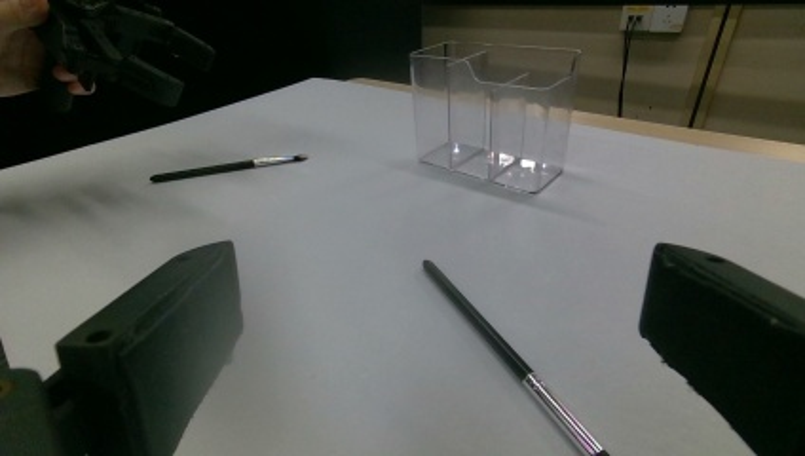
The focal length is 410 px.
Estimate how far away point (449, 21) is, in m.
1.652
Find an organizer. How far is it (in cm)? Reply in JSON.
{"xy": [492, 90], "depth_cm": 31.1}
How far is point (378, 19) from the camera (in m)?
1.236
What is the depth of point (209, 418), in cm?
18.9
